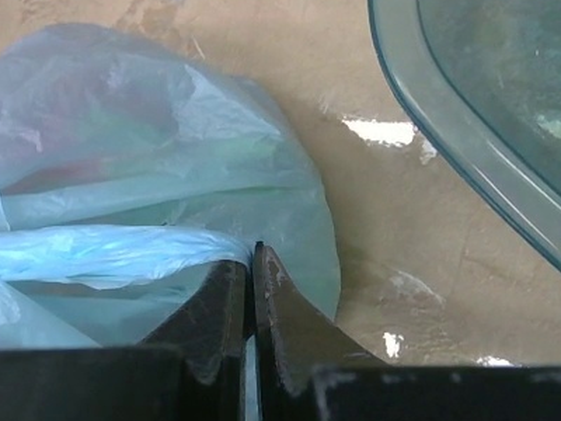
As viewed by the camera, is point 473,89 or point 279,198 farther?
point 473,89

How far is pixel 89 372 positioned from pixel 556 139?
0.234 meters

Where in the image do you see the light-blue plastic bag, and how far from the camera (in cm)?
[108,139], 21.3 cm

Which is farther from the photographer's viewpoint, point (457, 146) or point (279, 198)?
point (279, 198)

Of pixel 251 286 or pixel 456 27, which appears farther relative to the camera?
pixel 456 27

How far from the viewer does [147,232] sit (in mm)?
153

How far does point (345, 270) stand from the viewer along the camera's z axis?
0.273 metres

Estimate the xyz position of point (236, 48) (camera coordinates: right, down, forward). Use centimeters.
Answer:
(-2.5, -9.3, 31.2)

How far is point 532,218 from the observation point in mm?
160

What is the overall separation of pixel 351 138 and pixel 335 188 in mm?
26

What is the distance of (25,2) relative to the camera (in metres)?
0.414

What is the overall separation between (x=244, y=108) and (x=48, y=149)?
78mm

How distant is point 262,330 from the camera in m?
0.090

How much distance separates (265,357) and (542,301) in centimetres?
18.9

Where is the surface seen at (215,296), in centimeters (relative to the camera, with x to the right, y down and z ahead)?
(-1.2, 1.6, 10.4)

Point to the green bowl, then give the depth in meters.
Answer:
(556,28), 0.229 meters

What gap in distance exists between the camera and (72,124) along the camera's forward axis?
0.214 meters

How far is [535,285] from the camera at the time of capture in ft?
0.759

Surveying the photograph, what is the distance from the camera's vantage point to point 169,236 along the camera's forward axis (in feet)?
0.488
